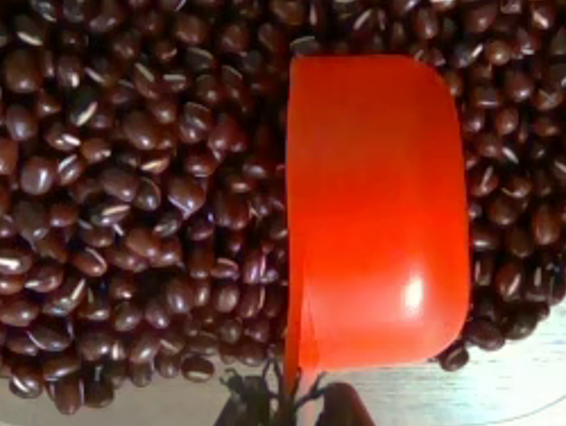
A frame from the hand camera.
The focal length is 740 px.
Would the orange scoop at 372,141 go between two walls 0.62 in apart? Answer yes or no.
no
